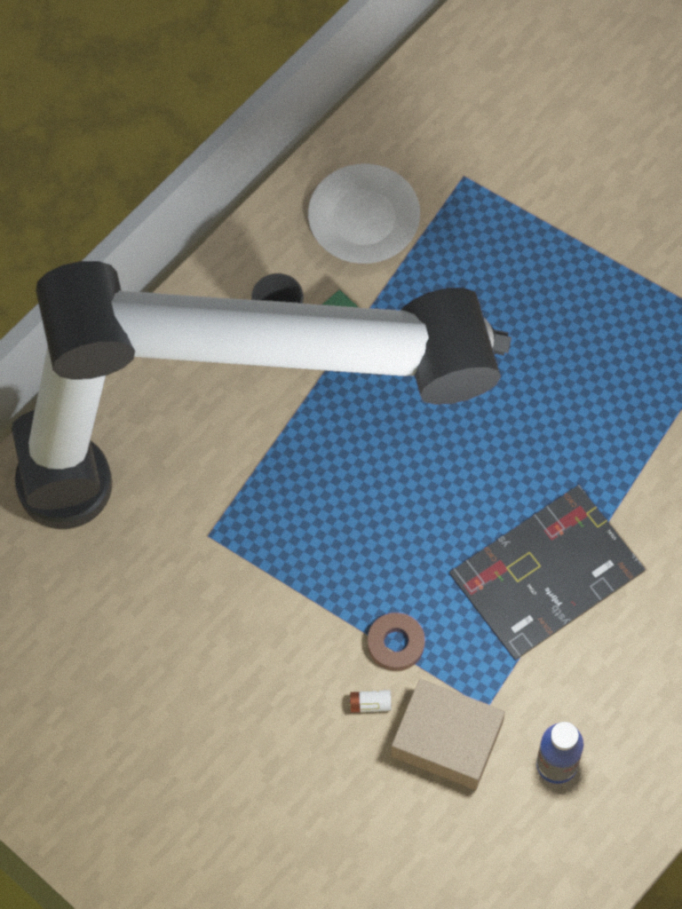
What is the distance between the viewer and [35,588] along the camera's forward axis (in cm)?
305.5

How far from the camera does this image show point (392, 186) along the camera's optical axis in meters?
3.245

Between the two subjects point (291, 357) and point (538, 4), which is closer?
point (291, 357)

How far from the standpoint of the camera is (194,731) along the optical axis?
9.785ft

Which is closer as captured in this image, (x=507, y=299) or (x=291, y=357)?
(x=291, y=357)

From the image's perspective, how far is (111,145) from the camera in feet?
13.860

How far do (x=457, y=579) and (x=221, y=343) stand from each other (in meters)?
0.547

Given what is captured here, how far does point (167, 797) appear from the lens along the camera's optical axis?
295.2 cm

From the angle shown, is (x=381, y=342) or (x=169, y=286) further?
(x=169, y=286)

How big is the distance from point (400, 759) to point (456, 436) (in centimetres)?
43.6

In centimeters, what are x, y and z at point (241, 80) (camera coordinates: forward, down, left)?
(426.9, -66.3, 17.5)

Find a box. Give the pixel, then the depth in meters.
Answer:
[448,733], 2.920 meters

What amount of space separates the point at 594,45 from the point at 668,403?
54.4 cm

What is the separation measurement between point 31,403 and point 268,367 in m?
0.318

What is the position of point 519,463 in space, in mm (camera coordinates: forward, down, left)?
(3104, 12, -229)

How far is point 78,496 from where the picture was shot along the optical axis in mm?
3014

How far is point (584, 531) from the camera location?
3.058 m

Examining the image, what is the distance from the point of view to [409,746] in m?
2.915
